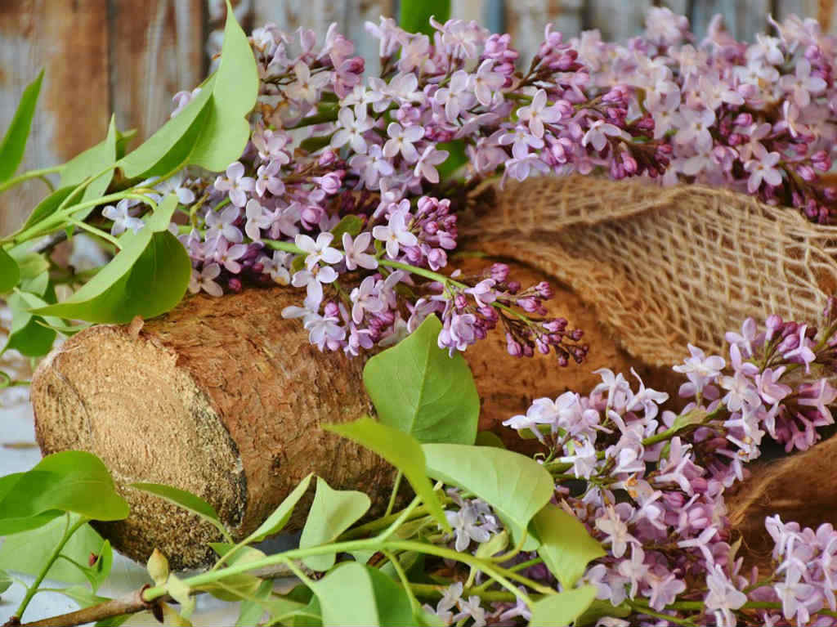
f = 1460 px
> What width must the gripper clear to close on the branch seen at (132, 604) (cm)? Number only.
0.5
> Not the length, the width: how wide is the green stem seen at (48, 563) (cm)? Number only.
0.2
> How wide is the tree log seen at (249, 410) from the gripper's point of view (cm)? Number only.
7.1
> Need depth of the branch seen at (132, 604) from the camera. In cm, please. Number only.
39.4
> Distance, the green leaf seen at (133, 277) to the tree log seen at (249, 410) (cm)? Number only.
5.3
